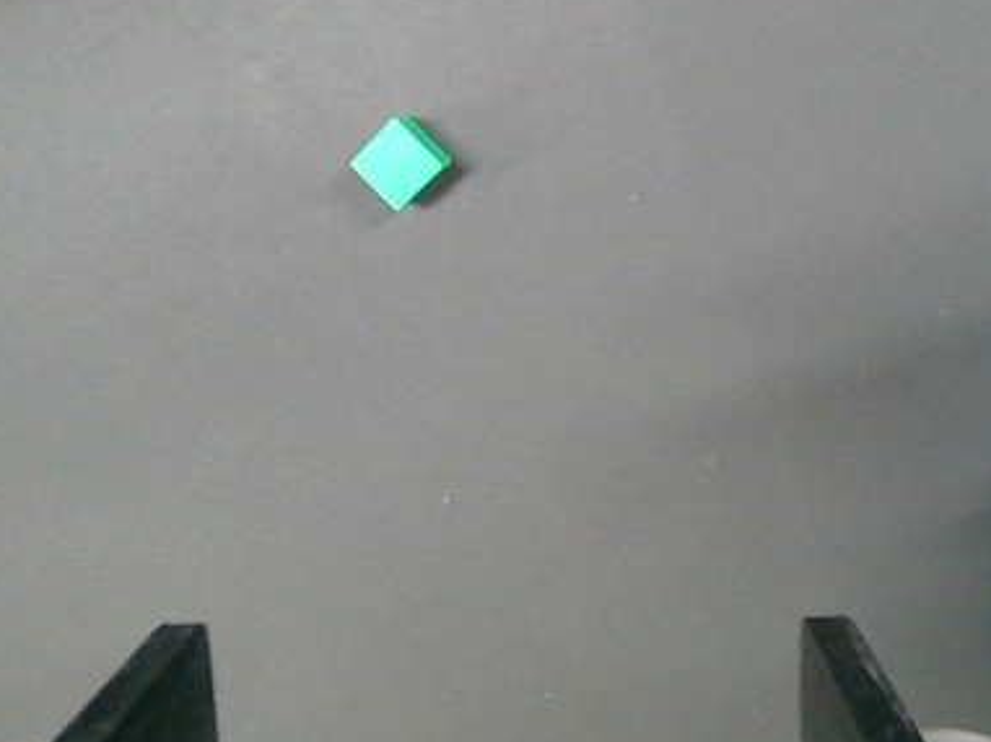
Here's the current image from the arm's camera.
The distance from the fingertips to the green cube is 17 in.
